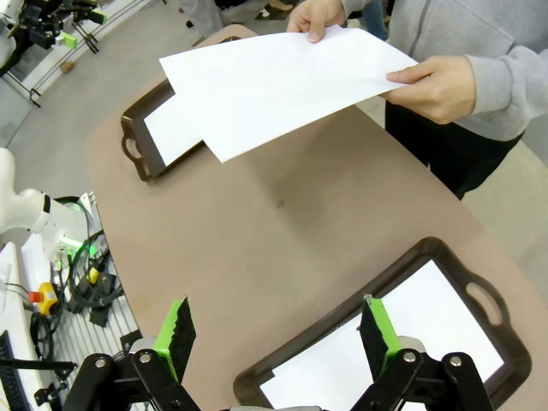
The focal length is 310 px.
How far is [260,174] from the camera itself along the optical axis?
1.885 ft

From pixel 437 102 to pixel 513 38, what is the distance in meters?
0.190

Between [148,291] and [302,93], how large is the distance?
1.488 ft

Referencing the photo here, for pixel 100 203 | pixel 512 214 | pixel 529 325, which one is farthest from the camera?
pixel 512 214

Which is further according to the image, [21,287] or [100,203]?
[21,287]

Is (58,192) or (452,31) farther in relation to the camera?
(58,192)

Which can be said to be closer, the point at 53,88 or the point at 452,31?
the point at 452,31

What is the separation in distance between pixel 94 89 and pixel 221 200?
113.14 inches

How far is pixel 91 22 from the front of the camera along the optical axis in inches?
109.63

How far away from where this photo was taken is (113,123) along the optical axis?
0.774 m

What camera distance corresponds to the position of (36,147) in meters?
2.540

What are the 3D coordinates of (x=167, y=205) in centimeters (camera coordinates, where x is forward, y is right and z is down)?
(60.9, -22.5, -1.8)

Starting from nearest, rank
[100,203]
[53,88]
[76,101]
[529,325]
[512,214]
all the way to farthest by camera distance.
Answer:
[529,325]
[100,203]
[512,214]
[76,101]
[53,88]

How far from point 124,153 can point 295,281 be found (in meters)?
0.496

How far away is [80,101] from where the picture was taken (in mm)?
2540

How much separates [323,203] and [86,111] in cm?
283.6

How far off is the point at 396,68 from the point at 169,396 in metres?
0.432

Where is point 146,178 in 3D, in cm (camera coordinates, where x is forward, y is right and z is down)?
(62.1, -27.8, -7.7)

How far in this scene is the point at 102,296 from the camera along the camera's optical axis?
711 millimetres

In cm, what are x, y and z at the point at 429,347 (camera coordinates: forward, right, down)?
(38.6, 22.3, 19.4)

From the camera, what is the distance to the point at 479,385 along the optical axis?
0.235ft

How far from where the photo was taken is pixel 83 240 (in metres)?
0.802

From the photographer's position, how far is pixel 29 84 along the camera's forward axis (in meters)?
2.805
